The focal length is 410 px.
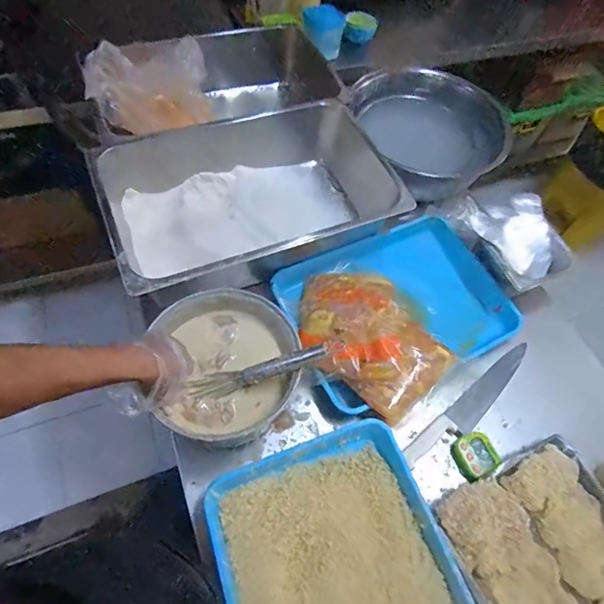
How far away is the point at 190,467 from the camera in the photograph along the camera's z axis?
0.62 metres

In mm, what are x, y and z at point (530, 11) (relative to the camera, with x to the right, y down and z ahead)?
(808, -1024, 1459)

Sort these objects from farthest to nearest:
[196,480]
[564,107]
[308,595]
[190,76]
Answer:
[564,107] → [190,76] → [196,480] → [308,595]

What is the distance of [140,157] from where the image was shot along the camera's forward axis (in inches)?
31.48

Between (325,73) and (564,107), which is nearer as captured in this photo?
(325,73)

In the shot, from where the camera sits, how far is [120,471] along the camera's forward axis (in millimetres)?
570

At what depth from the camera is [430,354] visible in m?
0.71

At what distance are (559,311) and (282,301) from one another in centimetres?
171.0

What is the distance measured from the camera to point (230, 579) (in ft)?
1.81

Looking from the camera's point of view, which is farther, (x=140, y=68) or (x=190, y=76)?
(x=190, y=76)

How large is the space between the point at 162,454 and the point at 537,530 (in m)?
0.56

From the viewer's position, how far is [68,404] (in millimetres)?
472

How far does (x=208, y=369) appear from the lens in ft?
2.15

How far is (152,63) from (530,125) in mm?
1628

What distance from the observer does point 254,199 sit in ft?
2.90

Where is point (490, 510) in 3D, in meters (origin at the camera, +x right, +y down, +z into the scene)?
(0.270, 0.297, 0.591)

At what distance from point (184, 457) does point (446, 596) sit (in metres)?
0.42

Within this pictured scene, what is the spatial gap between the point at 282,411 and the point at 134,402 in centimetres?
25.8

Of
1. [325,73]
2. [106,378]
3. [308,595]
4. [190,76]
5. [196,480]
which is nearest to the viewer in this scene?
[106,378]

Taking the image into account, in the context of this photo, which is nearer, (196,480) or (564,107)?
(196,480)

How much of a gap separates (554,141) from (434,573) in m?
1.80

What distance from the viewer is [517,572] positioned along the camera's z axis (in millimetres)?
573

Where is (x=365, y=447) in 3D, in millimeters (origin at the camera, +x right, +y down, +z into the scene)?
(102, 233, 664)
